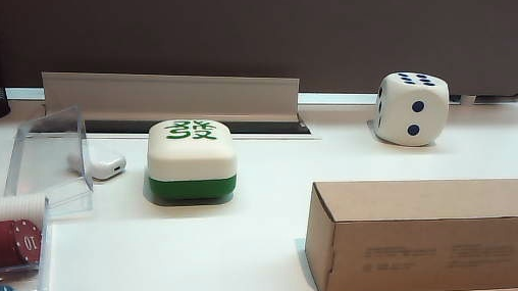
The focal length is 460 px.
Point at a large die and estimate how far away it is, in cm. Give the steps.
Position in the image: (412, 99)
Edges: (407, 145), (415, 73)
Size in the image = √((415 - 407)² + (145 - 73)²) = 72 px
True size ≈ 10.1 cm
Distance = focal length · true size / size in the image = 460 · 10.1 / 72 = 64.5 cm
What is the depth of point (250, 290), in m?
0.356
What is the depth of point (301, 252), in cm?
40.2
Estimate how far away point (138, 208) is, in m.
0.450
